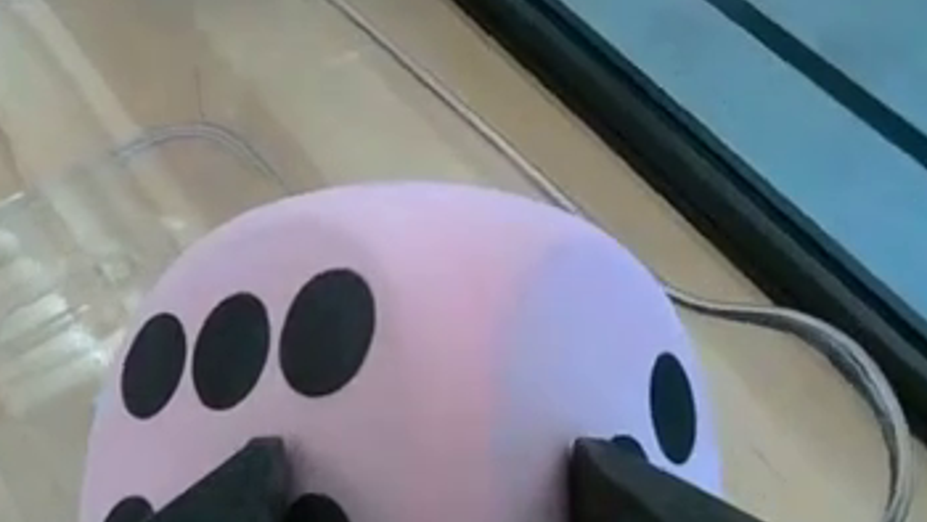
| the pink die at (390, 430) distance (gripper tips) (millimeters) | 15 |
